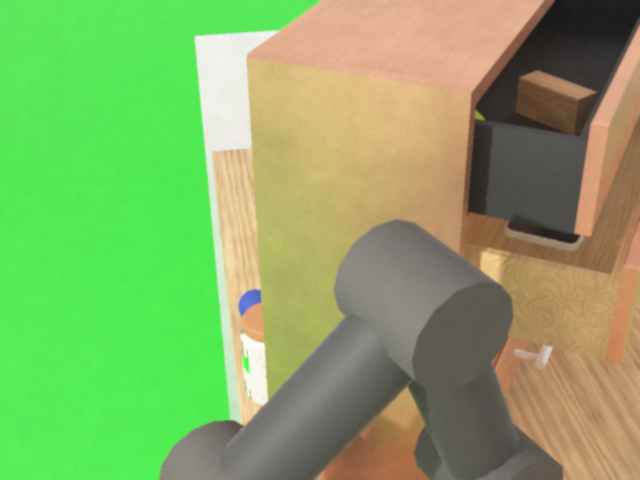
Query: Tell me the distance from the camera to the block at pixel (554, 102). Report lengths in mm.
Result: 830 millimeters
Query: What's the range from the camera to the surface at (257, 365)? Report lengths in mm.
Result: 1008 millimeters
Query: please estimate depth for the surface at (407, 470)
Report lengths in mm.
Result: 865 millimeters
